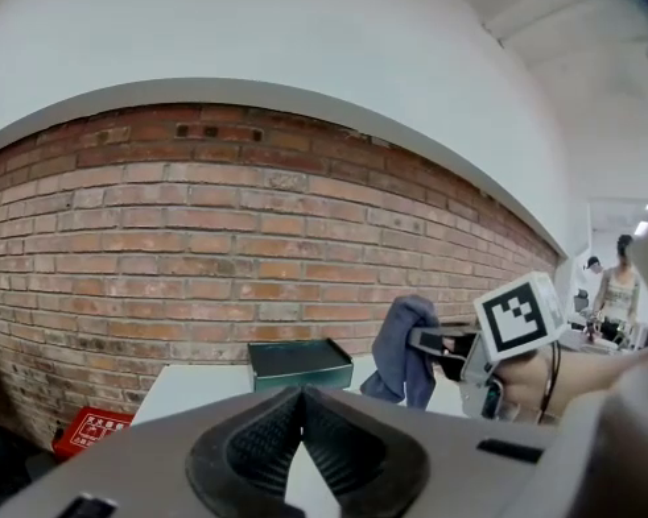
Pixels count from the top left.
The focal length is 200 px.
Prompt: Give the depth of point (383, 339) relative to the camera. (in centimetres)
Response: 28.8 cm

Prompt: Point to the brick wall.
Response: (209, 240)

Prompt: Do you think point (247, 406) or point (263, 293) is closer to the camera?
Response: point (247, 406)

